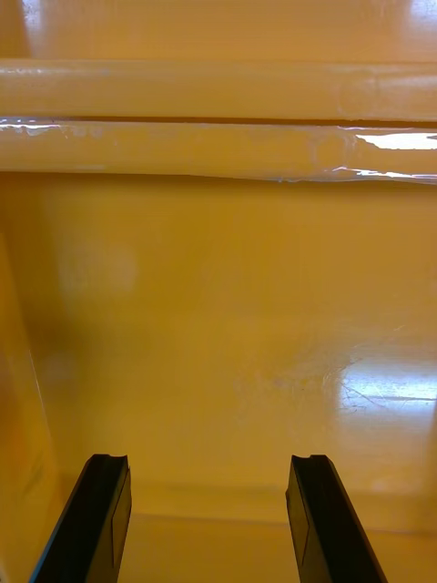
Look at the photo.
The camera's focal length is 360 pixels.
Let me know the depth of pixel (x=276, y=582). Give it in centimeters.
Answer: That's 25.7 centimeters.
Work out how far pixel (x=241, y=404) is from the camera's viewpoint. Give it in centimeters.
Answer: I'd say 23.4 centimeters.
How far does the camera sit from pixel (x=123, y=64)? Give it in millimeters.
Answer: It's 104 millimeters away.
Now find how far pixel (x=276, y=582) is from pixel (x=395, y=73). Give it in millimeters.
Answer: About 315 millimeters, straight-line.
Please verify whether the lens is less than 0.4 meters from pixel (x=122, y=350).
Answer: yes
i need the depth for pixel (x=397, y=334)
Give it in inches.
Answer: I'd estimate 8.2 inches.
